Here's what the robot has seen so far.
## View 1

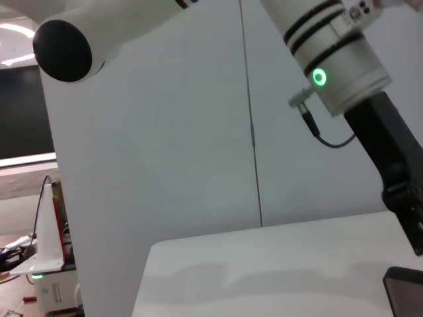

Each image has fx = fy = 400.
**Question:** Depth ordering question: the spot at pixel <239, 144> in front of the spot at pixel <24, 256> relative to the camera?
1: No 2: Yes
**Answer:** 2

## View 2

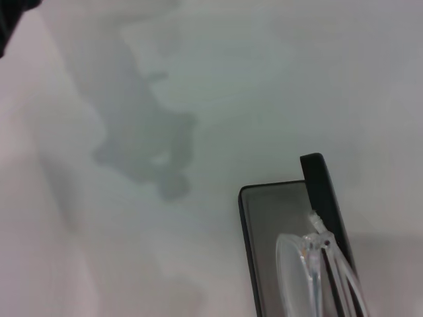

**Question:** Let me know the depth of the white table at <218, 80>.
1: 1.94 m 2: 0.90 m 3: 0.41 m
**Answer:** 3

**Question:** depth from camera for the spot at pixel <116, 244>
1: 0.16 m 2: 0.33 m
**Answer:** 2

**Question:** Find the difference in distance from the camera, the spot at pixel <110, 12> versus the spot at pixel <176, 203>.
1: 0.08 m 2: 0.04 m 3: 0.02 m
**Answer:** 1

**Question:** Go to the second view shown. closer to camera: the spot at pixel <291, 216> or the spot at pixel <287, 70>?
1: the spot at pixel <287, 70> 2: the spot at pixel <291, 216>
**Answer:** 2

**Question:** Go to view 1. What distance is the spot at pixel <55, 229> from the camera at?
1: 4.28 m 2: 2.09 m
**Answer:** 2

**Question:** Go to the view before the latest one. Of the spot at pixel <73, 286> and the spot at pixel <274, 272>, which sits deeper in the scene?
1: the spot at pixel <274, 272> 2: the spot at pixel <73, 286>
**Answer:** 2

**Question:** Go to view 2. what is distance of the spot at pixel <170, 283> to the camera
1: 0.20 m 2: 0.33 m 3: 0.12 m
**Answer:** 2

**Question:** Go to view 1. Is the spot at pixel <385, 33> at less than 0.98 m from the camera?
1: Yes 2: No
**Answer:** 1

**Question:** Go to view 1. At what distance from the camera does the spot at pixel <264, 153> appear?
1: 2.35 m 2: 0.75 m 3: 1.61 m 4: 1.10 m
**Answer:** 2

